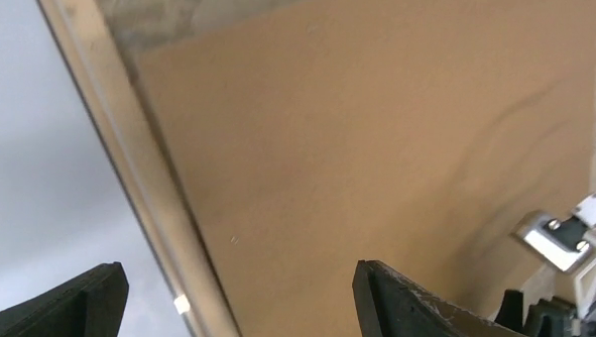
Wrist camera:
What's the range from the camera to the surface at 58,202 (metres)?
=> 0.200 m
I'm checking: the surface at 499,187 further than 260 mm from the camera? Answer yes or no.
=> yes
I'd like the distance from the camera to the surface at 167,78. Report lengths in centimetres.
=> 23.2 cm
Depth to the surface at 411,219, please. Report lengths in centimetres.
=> 33.8 cm
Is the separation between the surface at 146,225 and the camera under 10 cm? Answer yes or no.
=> no
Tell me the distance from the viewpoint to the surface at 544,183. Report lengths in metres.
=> 0.446 m
